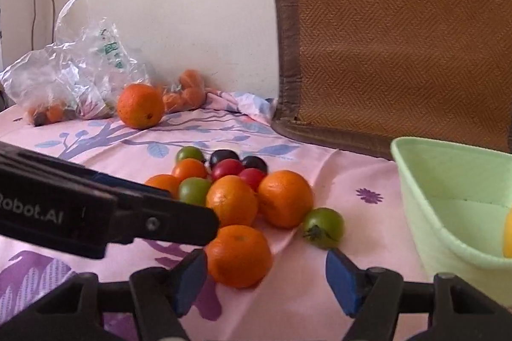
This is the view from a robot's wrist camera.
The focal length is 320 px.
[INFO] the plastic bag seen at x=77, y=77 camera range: 44.8 cm
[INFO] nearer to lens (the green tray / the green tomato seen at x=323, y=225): the green tomato
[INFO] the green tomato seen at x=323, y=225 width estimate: 2.8 cm
